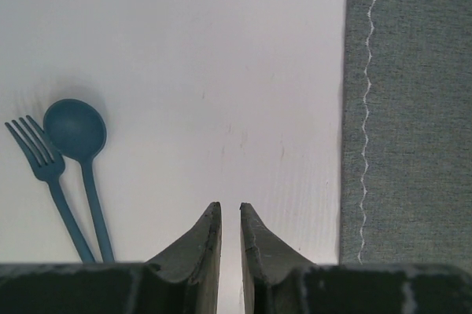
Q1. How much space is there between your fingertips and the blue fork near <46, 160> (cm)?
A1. 15.9cm.

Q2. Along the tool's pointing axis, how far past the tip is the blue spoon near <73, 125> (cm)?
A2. 8.3cm.

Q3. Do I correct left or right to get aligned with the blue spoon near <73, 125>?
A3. Left.

